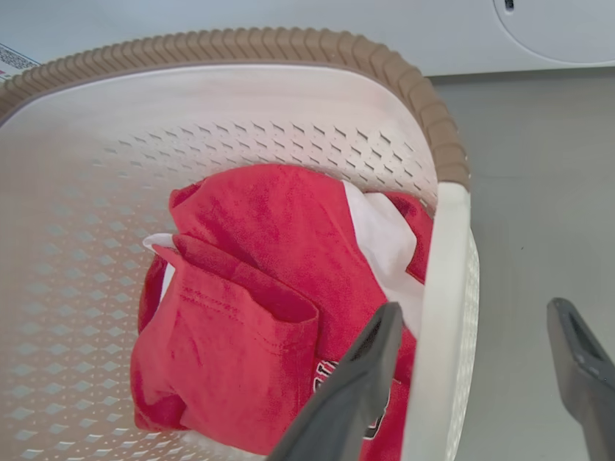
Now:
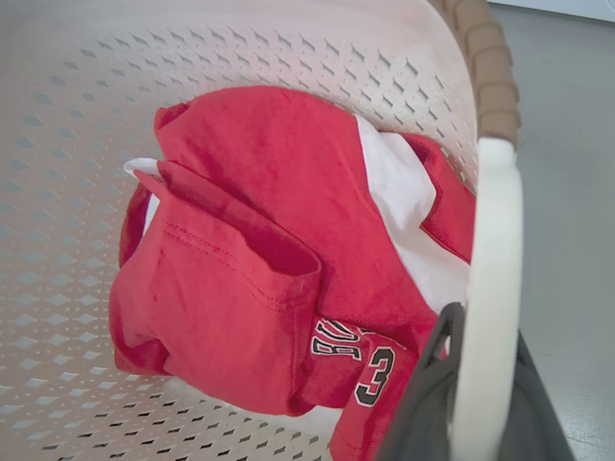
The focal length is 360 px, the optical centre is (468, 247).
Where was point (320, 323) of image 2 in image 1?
[320, 364]
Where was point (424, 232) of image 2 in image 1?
[409, 275]
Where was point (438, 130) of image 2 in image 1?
[415, 185]
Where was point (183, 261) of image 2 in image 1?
[197, 319]
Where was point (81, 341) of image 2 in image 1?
[104, 405]
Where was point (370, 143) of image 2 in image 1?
[356, 203]
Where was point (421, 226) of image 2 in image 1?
[407, 269]
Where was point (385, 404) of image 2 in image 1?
[391, 437]
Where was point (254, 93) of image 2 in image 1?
[254, 170]
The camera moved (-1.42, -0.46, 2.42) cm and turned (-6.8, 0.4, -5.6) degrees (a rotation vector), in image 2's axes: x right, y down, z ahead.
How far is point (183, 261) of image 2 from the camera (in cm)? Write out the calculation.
Match in image 1: (197, 319)
Lens distortion: too large to triangulate
Depth by eye ≈ 16.3 cm
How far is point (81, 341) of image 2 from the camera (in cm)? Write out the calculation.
Match in image 1: (104, 405)
Lens distortion: too large to triangulate
Depth by eye ≈ 19.5 cm
